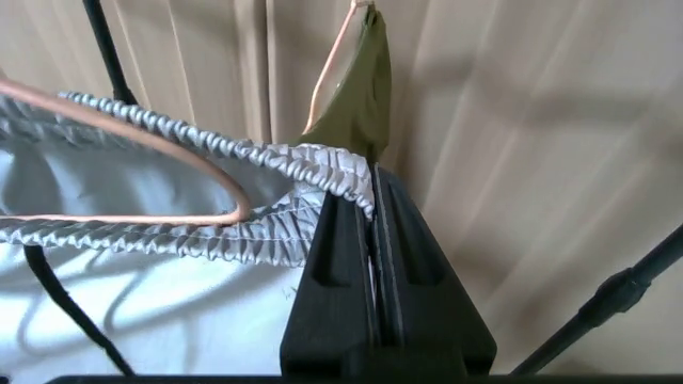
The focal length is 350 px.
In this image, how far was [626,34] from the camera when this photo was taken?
0.44 m

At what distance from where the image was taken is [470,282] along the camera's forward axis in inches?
34.34

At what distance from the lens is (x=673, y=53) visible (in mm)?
438

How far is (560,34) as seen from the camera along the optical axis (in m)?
0.46

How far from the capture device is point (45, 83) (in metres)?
0.83

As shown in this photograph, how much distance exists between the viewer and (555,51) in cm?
47.1

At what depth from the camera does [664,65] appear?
1.472 ft

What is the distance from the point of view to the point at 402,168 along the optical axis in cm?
68.9
